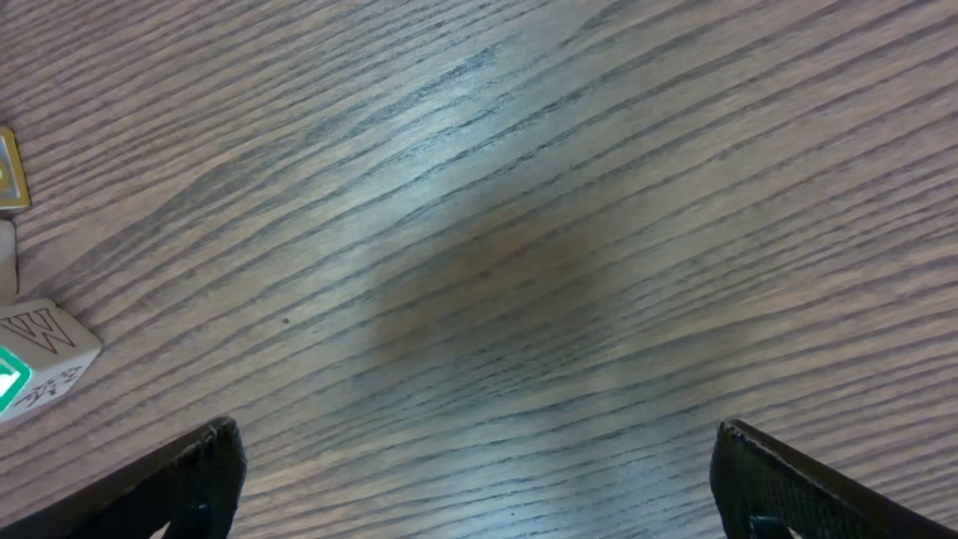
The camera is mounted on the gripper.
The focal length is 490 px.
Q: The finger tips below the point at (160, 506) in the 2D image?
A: no
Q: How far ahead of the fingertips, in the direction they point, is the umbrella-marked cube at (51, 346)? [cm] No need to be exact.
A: 8 cm
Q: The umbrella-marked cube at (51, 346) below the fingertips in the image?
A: no
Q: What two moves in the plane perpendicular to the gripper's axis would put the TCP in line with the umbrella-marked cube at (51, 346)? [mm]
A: left by 157 mm; down by 29 mm
